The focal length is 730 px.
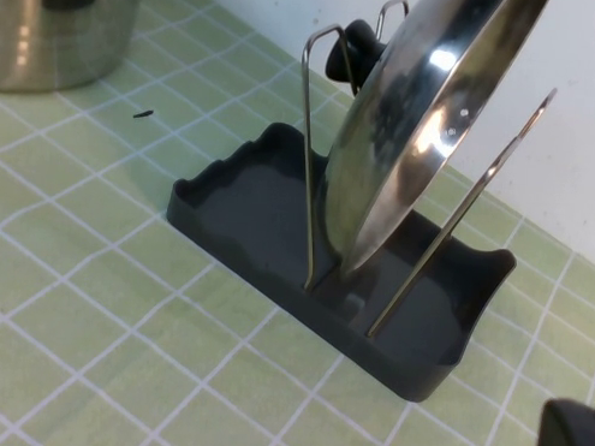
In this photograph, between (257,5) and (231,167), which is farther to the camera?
(257,5)

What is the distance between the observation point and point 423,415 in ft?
1.389

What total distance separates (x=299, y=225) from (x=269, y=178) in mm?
47

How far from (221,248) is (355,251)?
100 mm

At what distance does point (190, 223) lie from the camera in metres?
0.455

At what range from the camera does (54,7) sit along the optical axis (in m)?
0.465

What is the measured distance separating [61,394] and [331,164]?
17.3 centimetres

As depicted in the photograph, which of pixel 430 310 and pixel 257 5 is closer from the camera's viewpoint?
pixel 430 310

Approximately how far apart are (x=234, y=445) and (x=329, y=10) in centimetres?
40.9

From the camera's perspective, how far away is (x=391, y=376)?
1.383ft

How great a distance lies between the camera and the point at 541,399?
46.8 centimetres

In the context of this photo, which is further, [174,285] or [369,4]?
[369,4]

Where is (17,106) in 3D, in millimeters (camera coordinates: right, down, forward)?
(-183, -76, 485)

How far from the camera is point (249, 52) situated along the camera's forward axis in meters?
0.639

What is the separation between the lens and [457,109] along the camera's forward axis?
476 millimetres

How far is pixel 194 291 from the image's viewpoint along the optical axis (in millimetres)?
428

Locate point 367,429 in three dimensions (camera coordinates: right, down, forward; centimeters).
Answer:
(3.9, 11.5, 40.2)

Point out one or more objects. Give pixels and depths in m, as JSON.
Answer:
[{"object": "dark grey rack", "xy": [247, 210], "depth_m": 0.494}]
